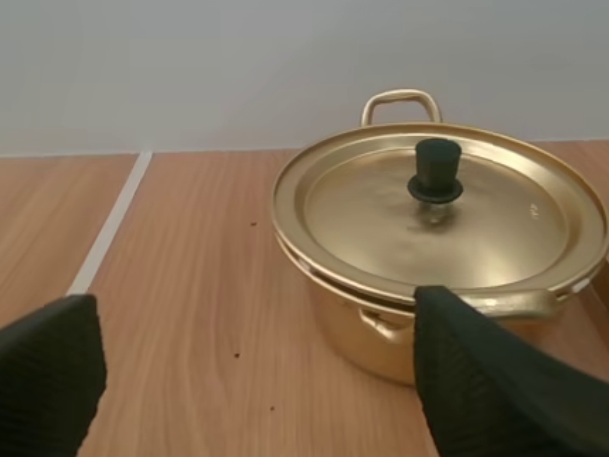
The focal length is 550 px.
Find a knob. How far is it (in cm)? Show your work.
Position in the image: (432, 186)
Edge pixels: (435, 139), (435, 203)
Size in the image = 203 - 139 = 64 px
Actual size ≈ 3.2 cm
Distance = focal length × actual size / size in the image = 550 × 3.2 / 64 = 27.5 cm
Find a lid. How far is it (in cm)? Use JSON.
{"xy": [391, 210], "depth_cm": 27.6}
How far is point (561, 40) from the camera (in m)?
0.452
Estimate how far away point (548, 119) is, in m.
0.489
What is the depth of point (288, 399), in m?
0.270
